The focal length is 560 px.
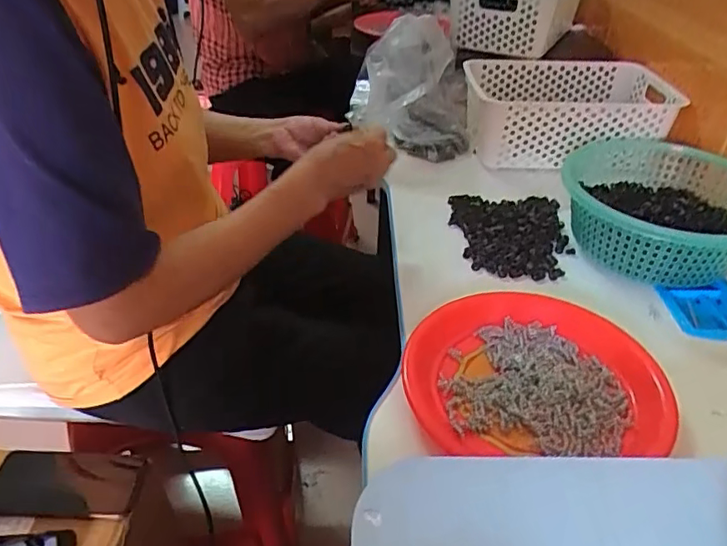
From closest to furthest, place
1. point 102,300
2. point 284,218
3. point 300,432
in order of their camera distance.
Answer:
point 102,300, point 284,218, point 300,432

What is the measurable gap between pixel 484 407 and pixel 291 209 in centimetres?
26.0

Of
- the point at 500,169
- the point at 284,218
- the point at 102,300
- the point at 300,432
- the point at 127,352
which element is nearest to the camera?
the point at 102,300

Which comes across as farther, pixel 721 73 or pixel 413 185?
pixel 413 185

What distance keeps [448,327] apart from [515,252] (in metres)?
0.16

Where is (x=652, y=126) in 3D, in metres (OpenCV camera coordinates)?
(0.405, -0.205, 0.778)

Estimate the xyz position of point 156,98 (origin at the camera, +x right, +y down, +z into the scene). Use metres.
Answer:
(-0.216, -0.181, 0.579)

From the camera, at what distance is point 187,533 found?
905 millimetres

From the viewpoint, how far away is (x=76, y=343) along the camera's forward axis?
0.61m

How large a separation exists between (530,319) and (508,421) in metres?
0.13

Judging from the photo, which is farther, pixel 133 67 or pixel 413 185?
pixel 413 185

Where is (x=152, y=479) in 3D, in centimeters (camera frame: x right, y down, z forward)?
(-35.1, 34.3, 92.3)

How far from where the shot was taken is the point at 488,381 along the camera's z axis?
0.50m

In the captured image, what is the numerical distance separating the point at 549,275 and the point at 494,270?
6.1 centimetres

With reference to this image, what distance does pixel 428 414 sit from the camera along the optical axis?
487mm

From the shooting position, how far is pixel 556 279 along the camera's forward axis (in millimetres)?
637

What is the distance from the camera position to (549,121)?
0.77 m

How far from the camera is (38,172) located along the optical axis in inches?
17.28

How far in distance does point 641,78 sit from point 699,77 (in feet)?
0.56

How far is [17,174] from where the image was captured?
443mm

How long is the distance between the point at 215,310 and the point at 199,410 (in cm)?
11.7

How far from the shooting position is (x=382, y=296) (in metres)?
0.77

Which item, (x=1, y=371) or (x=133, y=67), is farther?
(x=1, y=371)
